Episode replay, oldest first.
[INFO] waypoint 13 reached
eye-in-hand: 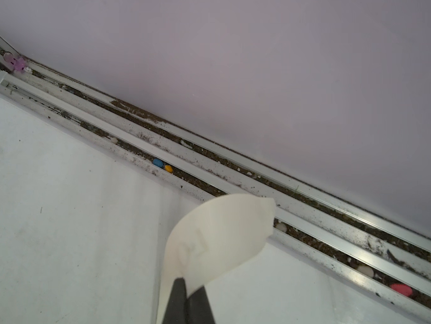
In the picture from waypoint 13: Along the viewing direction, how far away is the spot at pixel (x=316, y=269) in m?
0.175
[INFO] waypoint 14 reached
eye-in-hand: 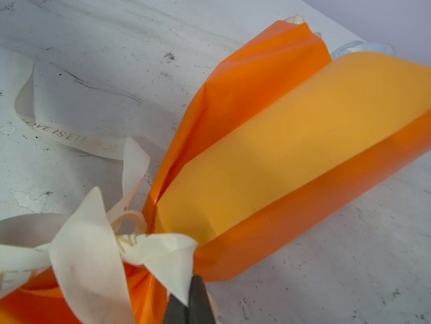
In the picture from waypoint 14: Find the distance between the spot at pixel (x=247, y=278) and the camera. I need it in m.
0.188
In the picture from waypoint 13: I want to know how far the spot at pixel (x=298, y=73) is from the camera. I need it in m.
0.123
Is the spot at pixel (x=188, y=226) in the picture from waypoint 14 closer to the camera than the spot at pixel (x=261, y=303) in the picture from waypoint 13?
yep
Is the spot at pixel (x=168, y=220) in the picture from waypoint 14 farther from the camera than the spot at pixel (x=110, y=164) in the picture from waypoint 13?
nope
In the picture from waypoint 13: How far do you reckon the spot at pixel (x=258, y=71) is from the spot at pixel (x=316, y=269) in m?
0.144
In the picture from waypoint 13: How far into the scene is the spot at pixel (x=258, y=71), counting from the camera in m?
0.134
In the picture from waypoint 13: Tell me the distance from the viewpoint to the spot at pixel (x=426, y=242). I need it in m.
0.221
